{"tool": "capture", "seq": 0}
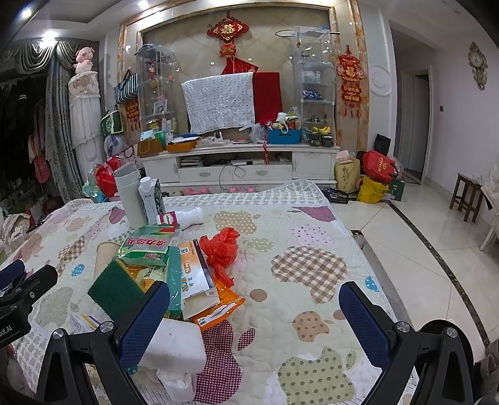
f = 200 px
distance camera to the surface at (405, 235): 1202 millimeters
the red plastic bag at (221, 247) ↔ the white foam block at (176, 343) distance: 177 millimeters
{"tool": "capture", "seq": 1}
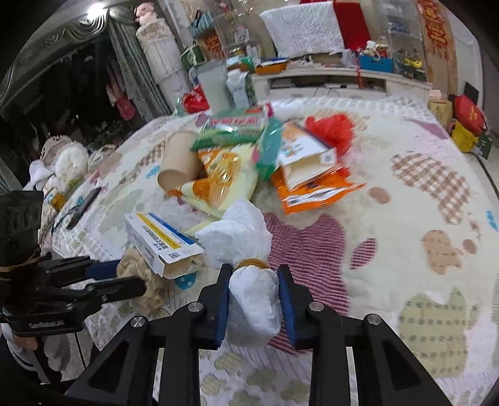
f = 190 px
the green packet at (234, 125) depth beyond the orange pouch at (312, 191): 100 millimeters
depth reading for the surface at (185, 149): 252 millimeters
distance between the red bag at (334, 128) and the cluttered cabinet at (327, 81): 1739 millimeters
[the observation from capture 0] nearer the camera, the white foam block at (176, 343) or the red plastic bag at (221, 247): The white foam block
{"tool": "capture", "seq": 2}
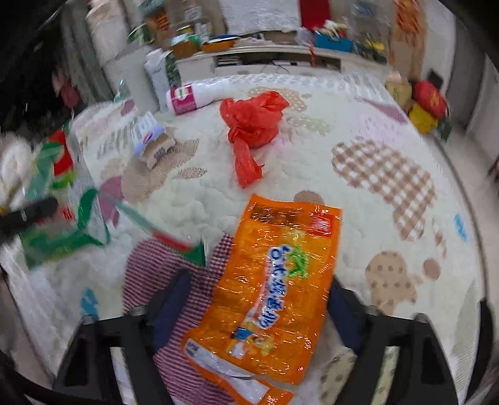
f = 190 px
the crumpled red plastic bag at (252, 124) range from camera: 158 millimeters
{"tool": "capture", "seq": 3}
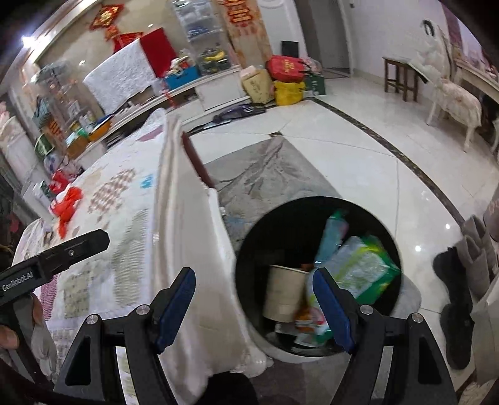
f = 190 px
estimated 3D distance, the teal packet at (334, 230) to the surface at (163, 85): 1875 millimeters
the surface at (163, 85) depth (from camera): 1308 millimeters
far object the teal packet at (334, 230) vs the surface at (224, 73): The surface at (224, 73)
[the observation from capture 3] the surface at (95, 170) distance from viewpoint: 432 millimeters
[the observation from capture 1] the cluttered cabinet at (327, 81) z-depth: 1321 millimeters
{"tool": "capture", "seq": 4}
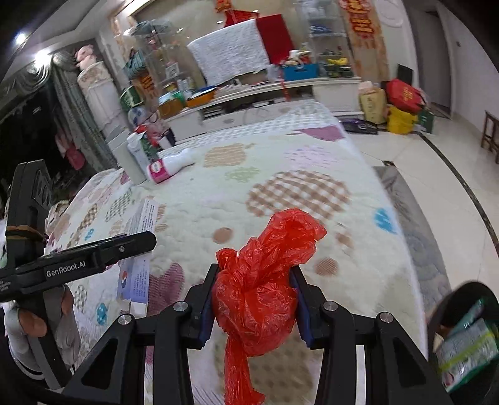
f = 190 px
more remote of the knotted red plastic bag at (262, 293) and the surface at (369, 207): The surface at (369, 207)
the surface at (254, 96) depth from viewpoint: 1540 millimeters
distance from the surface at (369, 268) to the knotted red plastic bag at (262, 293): 114 millimeters
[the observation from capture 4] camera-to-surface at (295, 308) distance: 87 millimeters
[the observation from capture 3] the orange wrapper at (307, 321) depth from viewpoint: 277 millimeters
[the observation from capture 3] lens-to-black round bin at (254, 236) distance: 252 millimeters
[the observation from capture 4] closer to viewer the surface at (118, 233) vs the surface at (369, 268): The surface at (369, 268)
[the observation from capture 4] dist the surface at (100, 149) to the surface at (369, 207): 2797 millimeters
